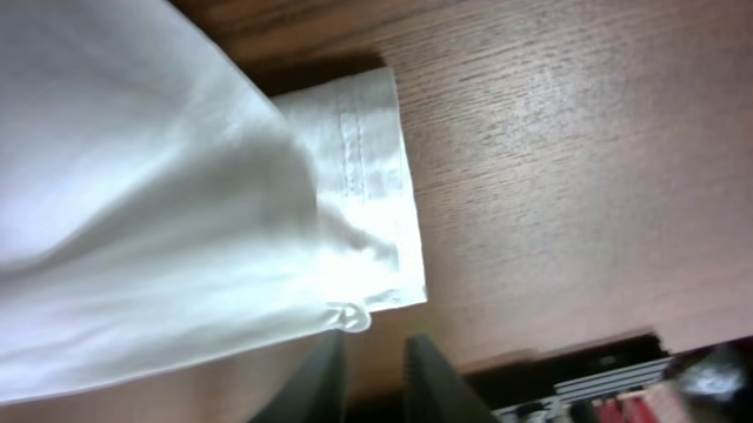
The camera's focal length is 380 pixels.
What left-right shift would put the TCP in line with the white cloth at column 210, row 225, in inches? Return JSON. Use signs: + is right.
Answer:
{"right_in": -2.9}
Find the depth of the white cloth at column 210, row 225. Report lengths in inches. Return JSON.
Answer:
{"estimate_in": 6.7}
